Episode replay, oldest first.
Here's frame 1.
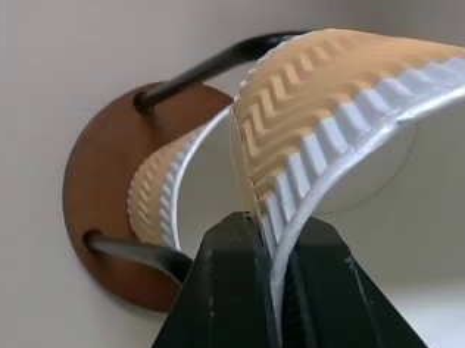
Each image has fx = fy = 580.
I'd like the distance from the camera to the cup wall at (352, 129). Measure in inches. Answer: 3.0
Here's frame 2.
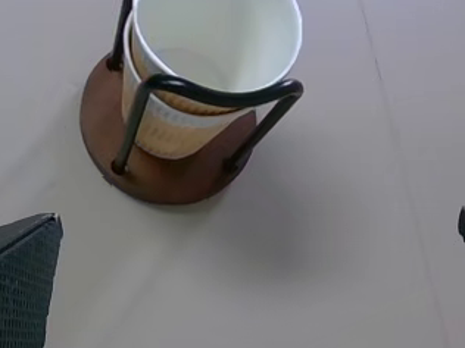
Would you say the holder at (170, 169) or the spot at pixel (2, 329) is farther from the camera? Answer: holder at (170, 169)
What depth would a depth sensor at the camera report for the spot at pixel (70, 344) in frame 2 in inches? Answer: 11.0
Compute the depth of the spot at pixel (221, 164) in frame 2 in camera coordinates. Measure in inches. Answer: 12.7
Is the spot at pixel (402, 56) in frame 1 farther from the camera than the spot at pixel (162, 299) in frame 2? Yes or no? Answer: no
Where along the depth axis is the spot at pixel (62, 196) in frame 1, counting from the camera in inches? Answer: 9.8
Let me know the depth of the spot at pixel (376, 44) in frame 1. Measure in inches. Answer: 3.9
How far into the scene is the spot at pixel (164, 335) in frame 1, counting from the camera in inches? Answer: 2.6
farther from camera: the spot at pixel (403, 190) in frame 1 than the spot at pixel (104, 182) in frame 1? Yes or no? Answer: no
